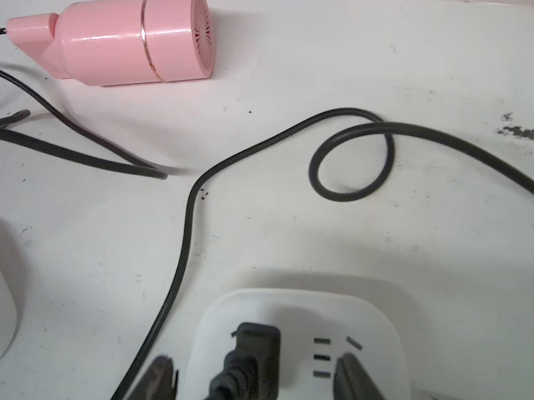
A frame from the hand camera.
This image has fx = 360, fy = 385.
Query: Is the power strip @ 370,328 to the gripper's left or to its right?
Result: It's right for the power strip @ 370,328.
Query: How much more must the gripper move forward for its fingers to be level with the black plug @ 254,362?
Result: I'd say 0.028 m.
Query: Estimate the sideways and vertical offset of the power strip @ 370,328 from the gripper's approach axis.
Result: It's 0.053 m right and 0.049 m down in the gripper's frame.
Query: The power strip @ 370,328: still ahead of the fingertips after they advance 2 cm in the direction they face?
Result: yep
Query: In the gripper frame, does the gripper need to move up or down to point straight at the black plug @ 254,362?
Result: In the end effector's frame, the vertical direction toward the black plug @ 254,362 is down.
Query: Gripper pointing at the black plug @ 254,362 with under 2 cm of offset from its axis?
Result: nope
